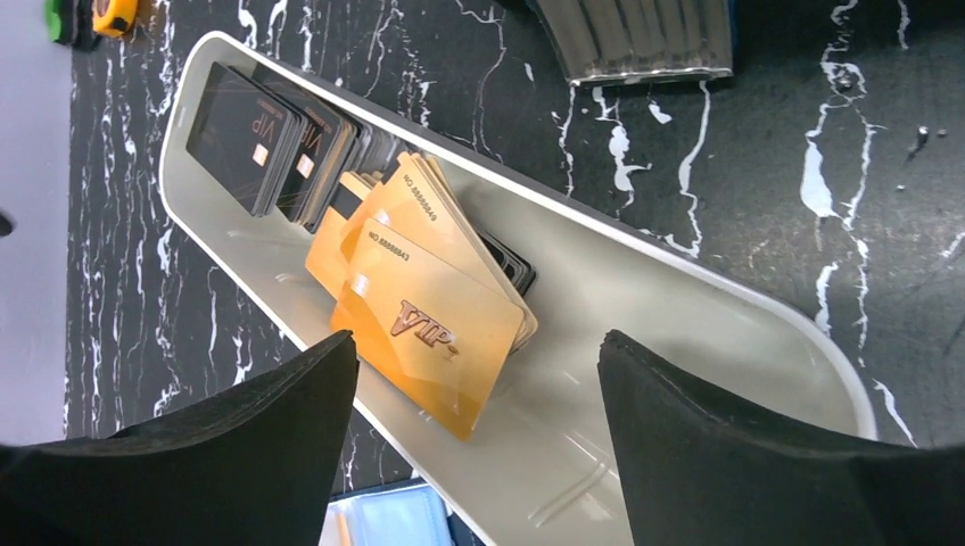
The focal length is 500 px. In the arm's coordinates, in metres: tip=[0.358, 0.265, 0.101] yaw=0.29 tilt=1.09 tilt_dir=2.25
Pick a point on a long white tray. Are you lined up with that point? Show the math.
Long white tray: at (527, 480)
Spot straight below the gripper: (501, 334)
Gap right in the picture ≈ 0.001 m
Gap up in the picture ≈ -0.052 m
Picture right, in the arm's axes = (cos(yaw), sin(yaw)) = (cos(0.29), sin(0.29)) = (0.958, 0.286)
Picture up, in the arm's axes = (-sin(yaw), cos(yaw)) = (-0.286, 0.958)
Move = gap right × picture right + gap up × picture up = 0.001 × (0.958, 0.286) + (-0.052) × (-0.286, 0.958) = (0.016, -0.050) m
Target = tip + move = (0.358, 0.265) + (0.016, -0.050) = (0.374, 0.215) m
Length of the move = √(0.016² + (-0.050)²) = 0.052 m
Lined up (within 0.02 m)? 0.052 ≥ 0.02, so no
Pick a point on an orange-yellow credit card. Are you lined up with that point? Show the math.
Orange-yellow credit card: at (434, 327)
Spot straight below the gripper: (501, 334)
Gap right in the picture ≈ -0.030 m
Gap up in the picture ≈ 0.003 m
Picture right, in the arm's axes = (cos(yaw), sin(yaw)) = (cos(0.29), sin(0.29)) = (0.958, 0.286)
Picture up, in the arm's axes = (-sin(yaw), cos(yaw)) = (-0.286, 0.958)
Move = gap right × picture right + gap up × picture up = -0.030 × (0.958, 0.286) + 0.003 × (-0.286, 0.958) = (-0.030, -0.006) m
Target = tip + move = (0.358, 0.265) + (-0.030, -0.006) = (0.328, 0.259) m
Length of the move = √((-0.030)² + (-0.006)²) = 0.031 m
Lined up (within 0.02 m)? 0.031 ≥ 0.02, so no
